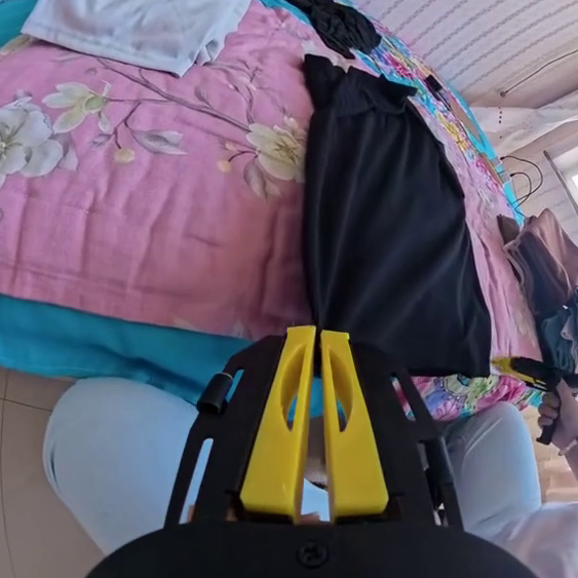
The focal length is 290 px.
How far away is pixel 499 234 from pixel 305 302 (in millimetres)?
1067

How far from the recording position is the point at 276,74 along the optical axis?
0.497m

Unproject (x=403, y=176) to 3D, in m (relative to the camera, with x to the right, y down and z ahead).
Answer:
(0.228, -0.238, 0.545)

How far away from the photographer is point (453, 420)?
0.569 metres

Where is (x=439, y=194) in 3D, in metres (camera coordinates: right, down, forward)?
(0.347, -0.233, 0.611)

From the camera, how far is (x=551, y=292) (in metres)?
0.790

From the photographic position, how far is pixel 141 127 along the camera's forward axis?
0.304m

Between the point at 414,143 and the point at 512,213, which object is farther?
the point at 512,213

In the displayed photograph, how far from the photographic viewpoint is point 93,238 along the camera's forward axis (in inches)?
9.91

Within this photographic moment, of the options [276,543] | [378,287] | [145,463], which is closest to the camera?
[276,543]

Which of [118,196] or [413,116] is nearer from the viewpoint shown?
[118,196]

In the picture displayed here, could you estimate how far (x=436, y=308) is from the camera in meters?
0.453

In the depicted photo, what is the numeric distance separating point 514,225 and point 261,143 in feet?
3.813

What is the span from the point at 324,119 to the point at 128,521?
61.0 centimetres

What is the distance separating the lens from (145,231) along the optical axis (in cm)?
27.7

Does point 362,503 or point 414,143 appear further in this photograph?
point 414,143

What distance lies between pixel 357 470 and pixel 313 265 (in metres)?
0.289

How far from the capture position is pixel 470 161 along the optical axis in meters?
1.135

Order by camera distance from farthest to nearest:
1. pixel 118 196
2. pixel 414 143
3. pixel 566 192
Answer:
1. pixel 566 192
2. pixel 414 143
3. pixel 118 196

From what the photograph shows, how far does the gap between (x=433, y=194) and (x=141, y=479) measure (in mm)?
710

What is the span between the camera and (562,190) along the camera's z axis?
5.527 ft

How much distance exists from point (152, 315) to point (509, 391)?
35.26 inches

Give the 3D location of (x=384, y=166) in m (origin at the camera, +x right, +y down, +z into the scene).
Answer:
(0.178, -0.241, 0.521)
